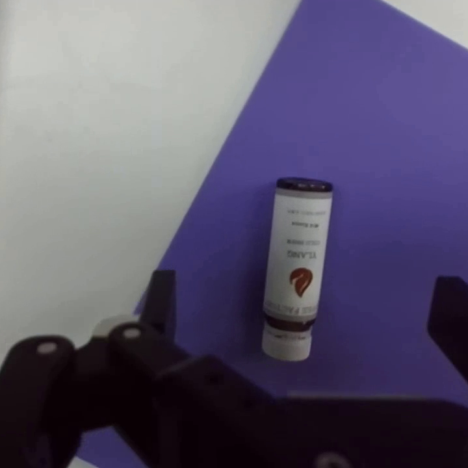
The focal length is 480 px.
The real-world width of the small white vial at [298, 253] is close to 0.024 m.
The picture puts the red-brown emblem at [301, 281] at a depth of 0.198 m.
Physically, the small white vial at [298, 253] is about 0.080 m in length.
